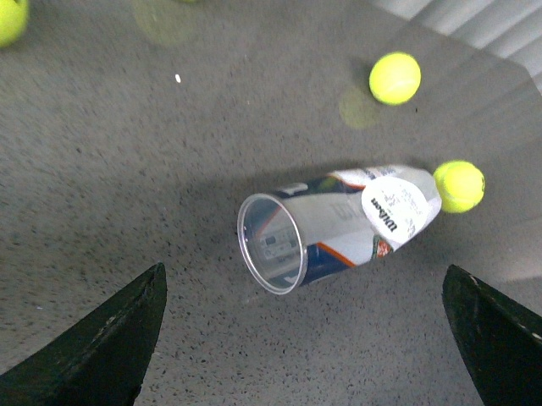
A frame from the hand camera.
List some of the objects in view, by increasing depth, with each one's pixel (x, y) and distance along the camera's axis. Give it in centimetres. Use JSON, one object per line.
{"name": "clear plastic tennis ball can", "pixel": [329, 206], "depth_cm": 26.0}
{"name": "yellow tennis ball", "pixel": [460, 184], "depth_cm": 41.2}
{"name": "yellow tennis ball", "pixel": [395, 79], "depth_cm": 44.2}

